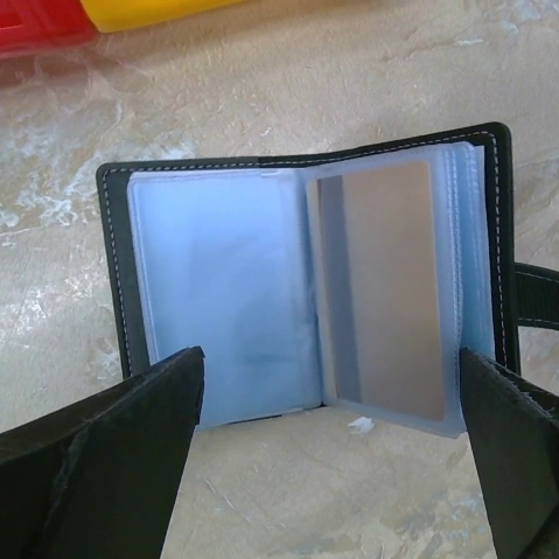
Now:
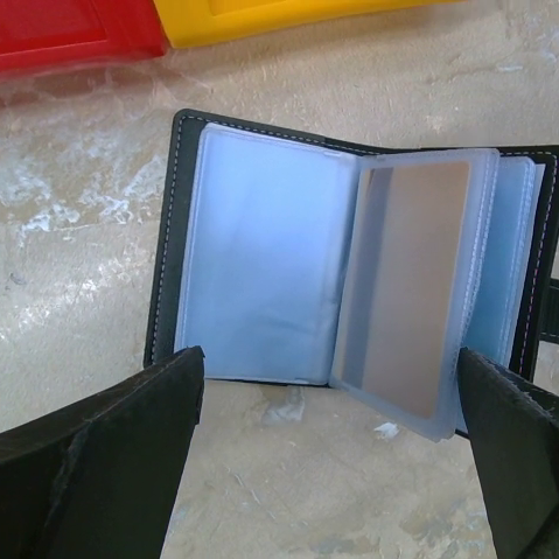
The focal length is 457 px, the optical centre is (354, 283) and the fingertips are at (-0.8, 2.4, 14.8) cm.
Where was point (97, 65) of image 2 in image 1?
[17, 55]
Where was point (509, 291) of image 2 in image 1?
[478, 282]
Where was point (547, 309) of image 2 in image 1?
[518, 294]
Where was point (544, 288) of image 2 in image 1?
[510, 275]
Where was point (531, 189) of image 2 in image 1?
[476, 175]
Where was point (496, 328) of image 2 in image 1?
[475, 321]
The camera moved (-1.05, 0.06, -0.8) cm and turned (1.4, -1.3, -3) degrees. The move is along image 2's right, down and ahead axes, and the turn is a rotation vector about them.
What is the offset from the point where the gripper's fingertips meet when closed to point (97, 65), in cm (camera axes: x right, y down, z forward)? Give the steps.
In image 1: (17, 55)
Lens distortion: small
Without the rotation = (17, 55) rotated by (-1.4, 1.3, 3) degrees = (48, 56)
Parallax in x = 48 - 97 = -49 px
Pixels from centre = 48 - 354 = -306 px
Depth = (focal length × move right - pixels from centre × move ahead) / parallax = (457 × (-1.05) - (-306) × (-0.8)) / (-49) = (-479.85 - 244.8) / (-49) = -724.65 / (-49) = 14.8 cm
Right of the camera ≈ -8.5 cm
Down from the camera ≈ -7.2 cm
From the fingertips = (right, down, depth) - fingertips = (-8.5, -7.2, 14.8) - (-0.8, 2.4, 14.8) = (-7.7, -9.6, 0.0) cm
Would closing now pinch that exact spot? no
